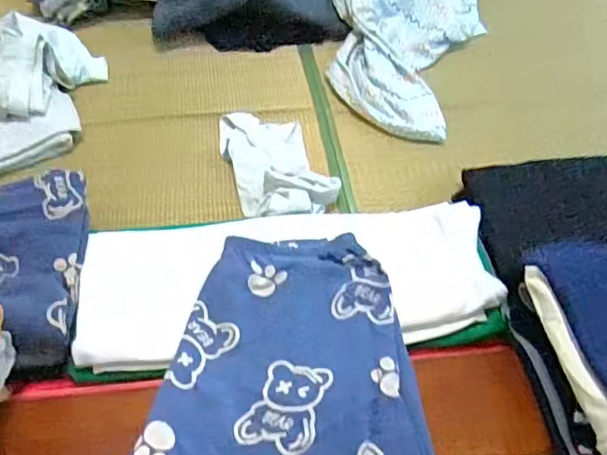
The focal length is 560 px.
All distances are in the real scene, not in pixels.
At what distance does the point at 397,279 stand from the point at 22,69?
0.642 meters

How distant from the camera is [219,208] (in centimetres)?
83.3

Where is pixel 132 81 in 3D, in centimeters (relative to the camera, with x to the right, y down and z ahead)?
(-31.3, -26.8, 101.6)

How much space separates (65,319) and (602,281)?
2.084 ft

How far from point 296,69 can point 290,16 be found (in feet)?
0.384

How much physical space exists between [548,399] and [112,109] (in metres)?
0.781

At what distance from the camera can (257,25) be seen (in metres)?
1.089

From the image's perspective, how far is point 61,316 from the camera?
23.87 inches

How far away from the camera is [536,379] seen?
2.054 feet

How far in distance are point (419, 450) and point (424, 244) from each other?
0.265m

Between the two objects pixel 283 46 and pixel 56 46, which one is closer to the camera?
pixel 56 46

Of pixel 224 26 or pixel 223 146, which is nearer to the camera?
pixel 223 146

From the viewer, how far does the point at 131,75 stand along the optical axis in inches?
40.39

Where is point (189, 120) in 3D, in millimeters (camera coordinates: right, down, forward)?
(-195, -182, 949)

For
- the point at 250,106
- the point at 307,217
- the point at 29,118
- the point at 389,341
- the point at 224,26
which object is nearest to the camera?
the point at 389,341

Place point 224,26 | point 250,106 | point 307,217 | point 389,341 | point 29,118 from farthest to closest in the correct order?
point 224,26 → point 250,106 → point 29,118 → point 307,217 → point 389,341

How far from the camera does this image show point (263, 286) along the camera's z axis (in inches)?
26.37

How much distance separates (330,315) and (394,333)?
0.075m

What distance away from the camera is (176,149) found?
0.898 meters

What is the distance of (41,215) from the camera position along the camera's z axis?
693 mm

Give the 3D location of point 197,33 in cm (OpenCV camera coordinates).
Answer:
(-20.6, -37.8, 108.4)

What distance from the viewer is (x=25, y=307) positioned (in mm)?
617
